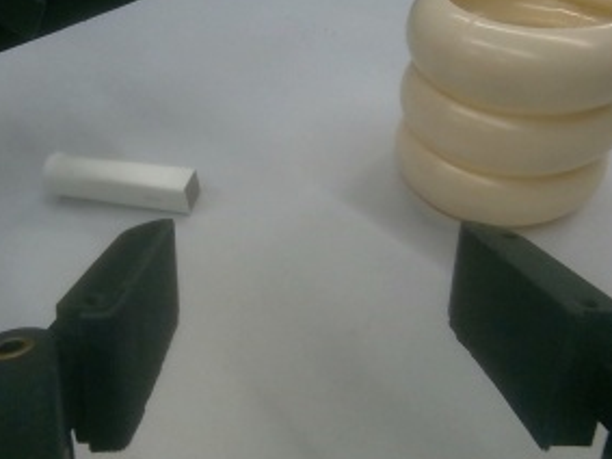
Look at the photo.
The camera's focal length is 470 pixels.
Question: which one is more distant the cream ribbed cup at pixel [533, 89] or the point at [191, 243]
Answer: point at [191, 243]

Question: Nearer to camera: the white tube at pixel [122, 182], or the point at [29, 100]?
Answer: white tube at pixel [122, 182]

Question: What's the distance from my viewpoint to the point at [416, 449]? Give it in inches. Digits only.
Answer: 7.0

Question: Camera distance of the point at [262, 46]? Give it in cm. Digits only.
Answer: 39.7

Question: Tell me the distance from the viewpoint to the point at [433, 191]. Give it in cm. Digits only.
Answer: 24.5

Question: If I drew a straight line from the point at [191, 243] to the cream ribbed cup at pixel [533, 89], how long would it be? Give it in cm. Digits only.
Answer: 17.3

